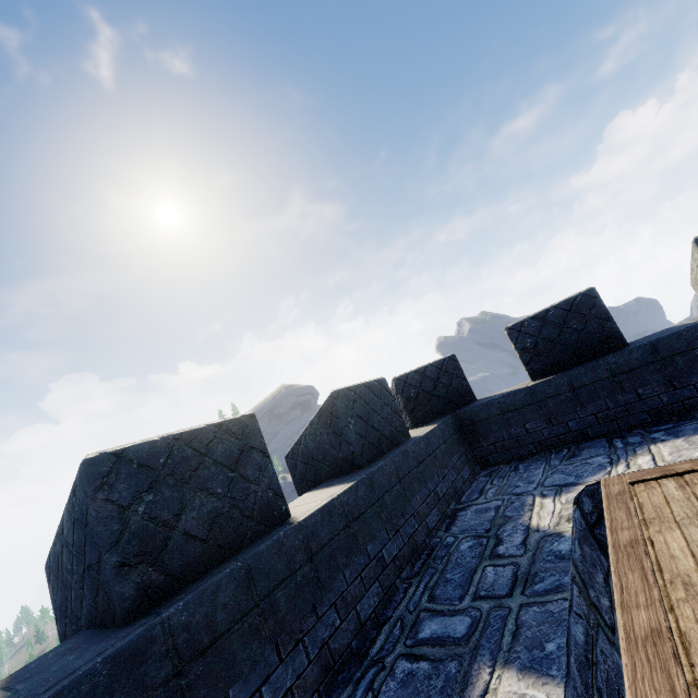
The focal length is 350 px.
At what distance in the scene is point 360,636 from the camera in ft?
8.87

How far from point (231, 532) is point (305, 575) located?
2.07 feet

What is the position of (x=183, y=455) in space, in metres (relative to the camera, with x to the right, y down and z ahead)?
(-1.21, 0.78, 2.56)

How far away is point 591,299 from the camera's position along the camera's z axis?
511cm

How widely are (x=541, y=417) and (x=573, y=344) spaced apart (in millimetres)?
1200

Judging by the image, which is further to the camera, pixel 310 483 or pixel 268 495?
pixel 310 483

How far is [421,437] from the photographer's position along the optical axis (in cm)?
478

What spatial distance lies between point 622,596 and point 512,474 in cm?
305

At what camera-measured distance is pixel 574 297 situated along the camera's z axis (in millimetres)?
5219

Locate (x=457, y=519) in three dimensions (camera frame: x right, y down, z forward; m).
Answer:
(1.32, 2.07, 4.24)

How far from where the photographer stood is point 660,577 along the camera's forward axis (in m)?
2.12

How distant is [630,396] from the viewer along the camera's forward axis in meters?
4.71

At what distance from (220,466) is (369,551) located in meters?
1.55

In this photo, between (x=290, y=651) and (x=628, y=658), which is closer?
(x=628, y=658)

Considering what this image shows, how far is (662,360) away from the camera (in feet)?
14.8

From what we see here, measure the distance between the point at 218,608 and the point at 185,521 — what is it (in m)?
0.59

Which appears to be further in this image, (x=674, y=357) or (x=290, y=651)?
(x=674, y=357)

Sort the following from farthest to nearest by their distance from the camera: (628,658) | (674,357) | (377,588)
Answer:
1. (674,357)
2. (377,588)
3. (628,658)

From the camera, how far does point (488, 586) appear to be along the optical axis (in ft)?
8.94

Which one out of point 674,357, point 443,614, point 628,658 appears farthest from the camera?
point 674,357

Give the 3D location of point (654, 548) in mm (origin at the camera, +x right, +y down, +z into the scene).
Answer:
(2084, 1356, 2377)

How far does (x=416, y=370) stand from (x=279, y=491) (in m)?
4.00

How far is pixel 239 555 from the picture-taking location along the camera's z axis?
2.44 metres
